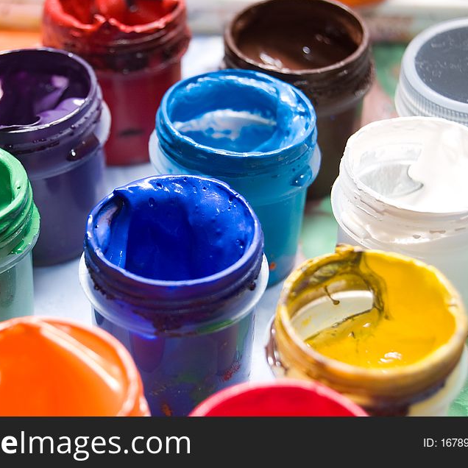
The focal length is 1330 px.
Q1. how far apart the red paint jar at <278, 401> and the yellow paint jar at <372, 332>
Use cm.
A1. Roughly 3.7 cm in a straight line.

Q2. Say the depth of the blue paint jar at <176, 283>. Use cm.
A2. Approximately 21.4 cm.

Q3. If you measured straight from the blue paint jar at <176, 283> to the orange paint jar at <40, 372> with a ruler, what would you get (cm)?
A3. Best guess: 2.6 cm.

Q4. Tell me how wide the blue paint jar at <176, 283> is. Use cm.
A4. Something like 3.1 cm.

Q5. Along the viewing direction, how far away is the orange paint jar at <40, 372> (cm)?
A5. It's about 20.5 cm away.

